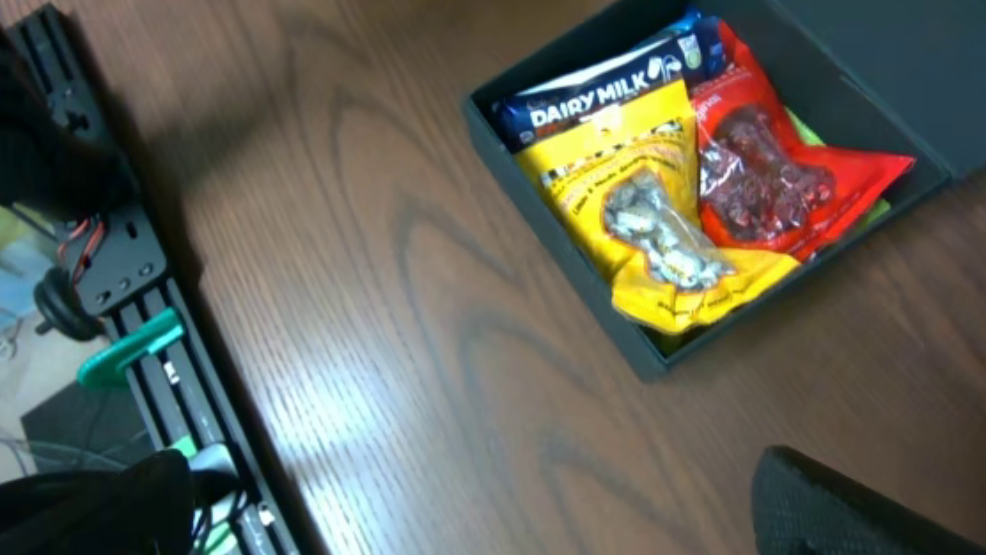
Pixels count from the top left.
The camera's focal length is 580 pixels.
What do the fingertips have to move, sideways, up/down and forward/back, to reach the blue MILK packet near (680,54)? Reply in plain English.
Answer:
5.0 in to the right, 2.1 in up and 11.8 in forward in the hand's frame.
What is the depth gap between the gripper fingertips and the yellow packet near (614,169), along the approach direction only? Tell me briefly.
Answer:
9.7 in or so.
The yellow packet near (614,169) sits on which side of the fingers, left or right? Tell me briefly.
Answer:
right
How far do the arm's fingertips sit from the red snack bag near (786,190)? Tell me briefly.
Answer:
11.8 in from the fingertips.
